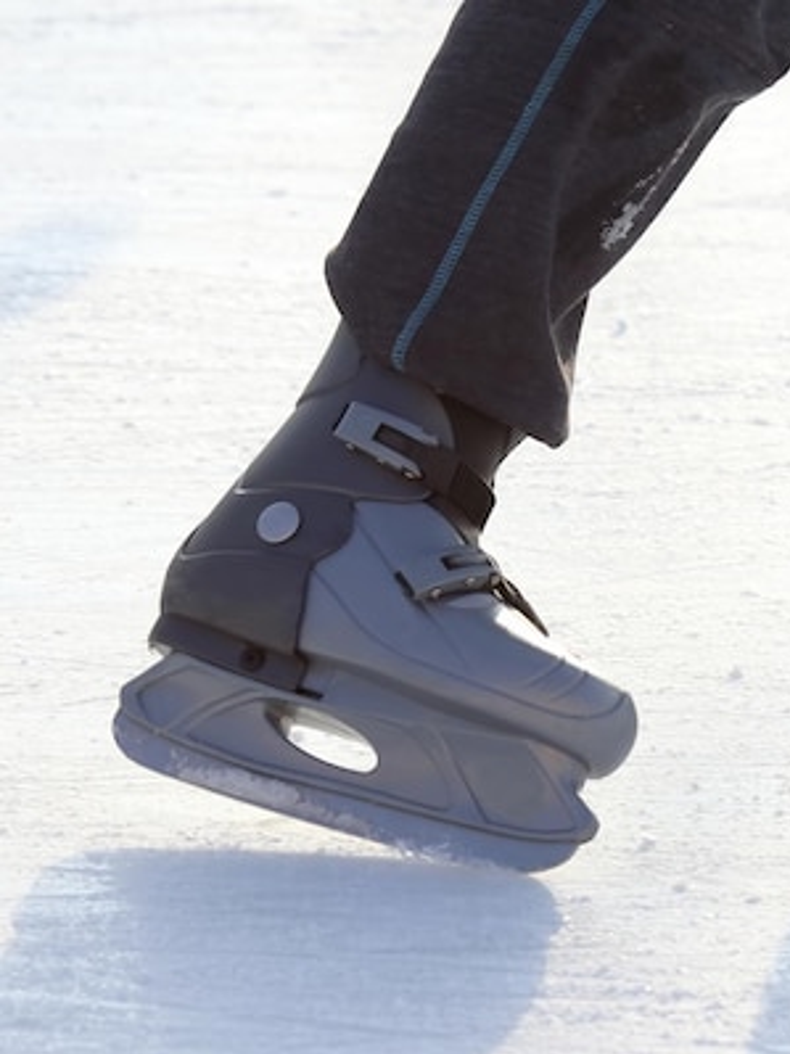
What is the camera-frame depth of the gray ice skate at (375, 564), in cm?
778.6
